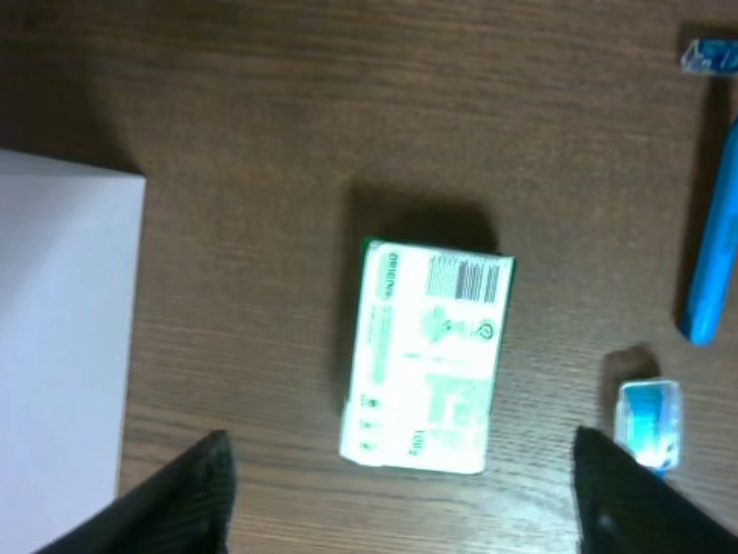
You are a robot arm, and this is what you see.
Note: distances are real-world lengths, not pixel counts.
The straight-line distance between pixel x=714, y=414 and pixel x=322, y=236 is 0.19 m.
In this image, the depth of pixel x=42, y=125 is roughly 0.21 m.
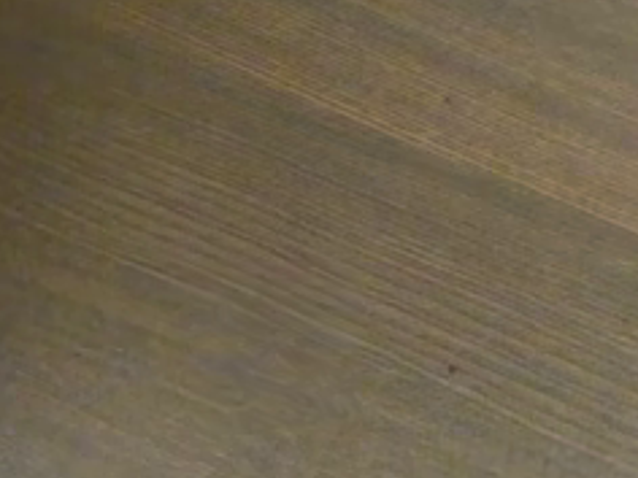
The straight-line distance between pixel x=277, y=463 and pixel x=350, y=90 is 0.18 m.
In this image, the depth of pixel x=120, y=271 is roughly 0.42 m.
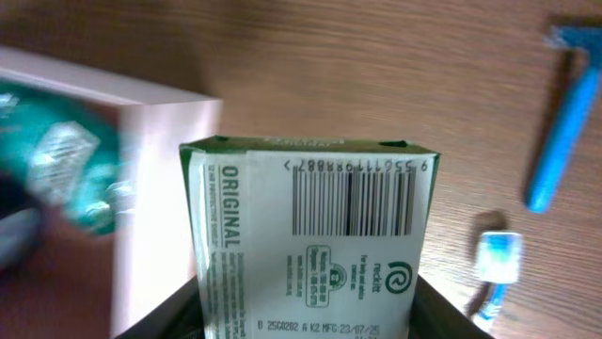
The straight-line distance between pixel x=69, y=231 and pixel x=56, y=102 is 0.12 m.
In this image, the depth of pixel x=498, y=73 is roughly 0.20 m.
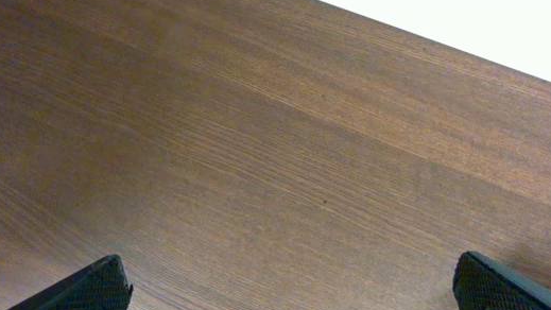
The straight-line distance between pixel x=203, y=196 and pixel x=351, y=260 is 0.19 m.
In this image, the depth of pixel x=203, y=196 is roughly 0.42 m.
